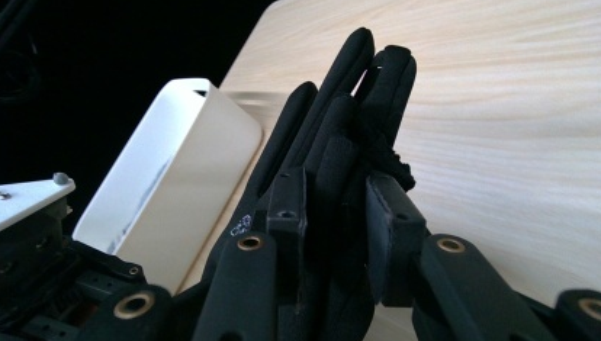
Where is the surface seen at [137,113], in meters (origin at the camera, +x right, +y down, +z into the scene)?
(-0.528, -0.183, 1.013)

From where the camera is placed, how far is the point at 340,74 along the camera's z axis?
0.119 m

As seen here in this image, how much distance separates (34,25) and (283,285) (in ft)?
3.572

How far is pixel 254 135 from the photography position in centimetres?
39.8

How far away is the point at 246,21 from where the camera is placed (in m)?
1.127

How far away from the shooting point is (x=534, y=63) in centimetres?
21.8

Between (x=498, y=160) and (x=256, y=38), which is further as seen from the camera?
(x=256, y=38)

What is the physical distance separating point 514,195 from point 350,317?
159 millimetres

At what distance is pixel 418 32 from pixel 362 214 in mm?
283

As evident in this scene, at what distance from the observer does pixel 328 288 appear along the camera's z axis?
88 mm

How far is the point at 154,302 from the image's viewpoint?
5.5 cm

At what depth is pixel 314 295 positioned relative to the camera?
8.8 centimetres

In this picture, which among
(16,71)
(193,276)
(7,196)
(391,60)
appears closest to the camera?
(391,60)

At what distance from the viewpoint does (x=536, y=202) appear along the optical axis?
0.181 meters

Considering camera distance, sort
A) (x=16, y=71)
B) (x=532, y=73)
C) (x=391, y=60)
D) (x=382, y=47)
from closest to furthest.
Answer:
(x=391, y=60), (x=532, y=73), (x=382, y=47), (x=16, y=71)

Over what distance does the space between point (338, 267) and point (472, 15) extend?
285 millimetres

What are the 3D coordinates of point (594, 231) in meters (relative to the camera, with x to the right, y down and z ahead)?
(0.149, 0.031, 0.159)

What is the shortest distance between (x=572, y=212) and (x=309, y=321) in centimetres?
16.6

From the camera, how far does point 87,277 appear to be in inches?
7.72

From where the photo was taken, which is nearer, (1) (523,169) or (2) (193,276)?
(1) (523,169)

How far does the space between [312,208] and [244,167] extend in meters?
0.315

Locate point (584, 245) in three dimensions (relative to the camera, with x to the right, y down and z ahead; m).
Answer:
(0.144, 0.038, 0.160)

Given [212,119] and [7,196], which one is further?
[212,119]
